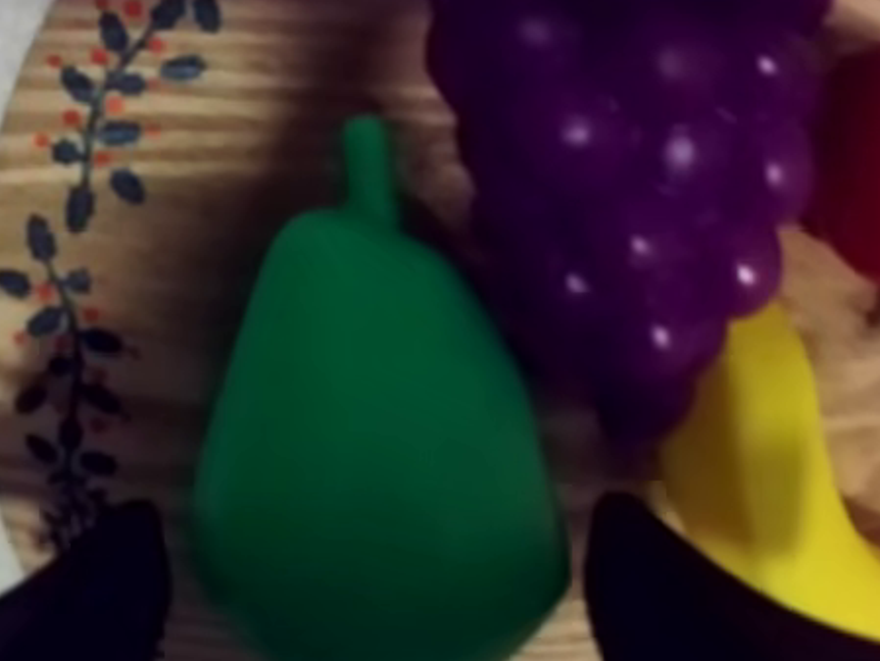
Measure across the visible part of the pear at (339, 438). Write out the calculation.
Actual size ≈ 5.4 cm
Edge pixels: (192, 519), (504, 349)
Apparent size = √((504 - 192)² + (519 - 349)²) = 355 px
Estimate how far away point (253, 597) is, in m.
0.11
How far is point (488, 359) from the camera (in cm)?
11.1
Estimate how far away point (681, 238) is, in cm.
9.9
